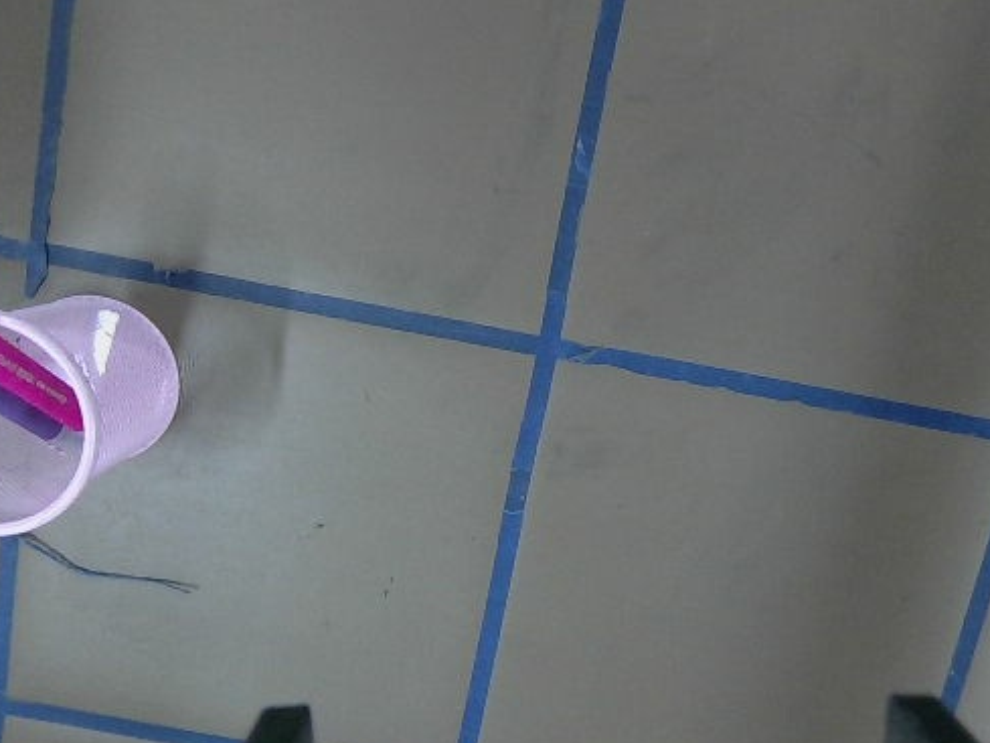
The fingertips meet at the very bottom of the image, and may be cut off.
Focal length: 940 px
[request] Looking at this photo, what's the depth of the cup seen at <126, 383>? Reply in plain English.
[reply] The cup seen at <126, 383> is at a depth of 401 mm.
[request] If I want the jaws centered on the cup seen at <126, 383> vertically in the wrist view, how far up or down do I go? Reply in plain English.
[reply] Relative to where the jaws point in the wrist view, the cup seen at <126, 383> is 30 mm up.
[request] Which way to the cup seen at <126, 383> from the tool tip, left or right? Reply in plain English.
[reply] In the photo, the cup seen at <126, 383> is found to the left of the gripper.
